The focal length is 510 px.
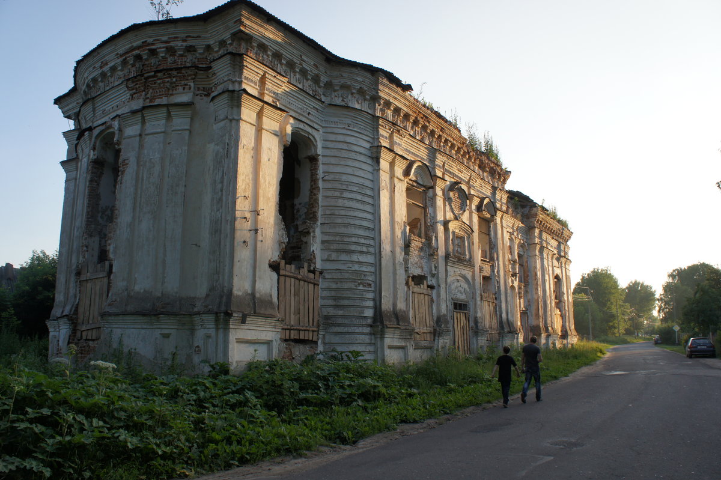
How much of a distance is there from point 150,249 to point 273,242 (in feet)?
8.79

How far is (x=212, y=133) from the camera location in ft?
37.9

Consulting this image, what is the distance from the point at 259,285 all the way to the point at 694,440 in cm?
799

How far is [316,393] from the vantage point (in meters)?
9.20

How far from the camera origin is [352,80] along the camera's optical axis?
14.3 metres

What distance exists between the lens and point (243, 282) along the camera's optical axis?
1063 cm

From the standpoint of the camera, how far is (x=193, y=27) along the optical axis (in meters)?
12.1

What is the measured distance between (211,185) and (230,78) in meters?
2.47

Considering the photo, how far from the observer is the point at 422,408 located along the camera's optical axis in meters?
9.75

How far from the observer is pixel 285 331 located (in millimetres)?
11594

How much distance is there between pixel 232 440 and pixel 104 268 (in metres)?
7.34

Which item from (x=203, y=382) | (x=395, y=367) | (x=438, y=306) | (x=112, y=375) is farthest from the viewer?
(x=438, y=306)

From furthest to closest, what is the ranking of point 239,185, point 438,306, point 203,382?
point 438,306 → point 239,185 → point 203,382

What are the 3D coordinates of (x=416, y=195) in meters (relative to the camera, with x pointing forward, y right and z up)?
(16.95, 1.87, 1.48)

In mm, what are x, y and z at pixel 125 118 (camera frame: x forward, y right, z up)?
(12250, -5646, 2928)

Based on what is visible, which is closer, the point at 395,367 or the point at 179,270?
the point at 179,270

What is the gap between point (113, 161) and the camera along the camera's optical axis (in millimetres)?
14102

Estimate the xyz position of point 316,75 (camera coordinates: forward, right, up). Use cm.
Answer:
(1355, -117, 437)

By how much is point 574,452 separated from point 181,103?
1042 centimetres

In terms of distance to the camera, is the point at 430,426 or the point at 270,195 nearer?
the point at 430,426

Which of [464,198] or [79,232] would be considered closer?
[79,232]

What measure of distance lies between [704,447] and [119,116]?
13.1 metres

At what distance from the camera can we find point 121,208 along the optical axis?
1184 cm
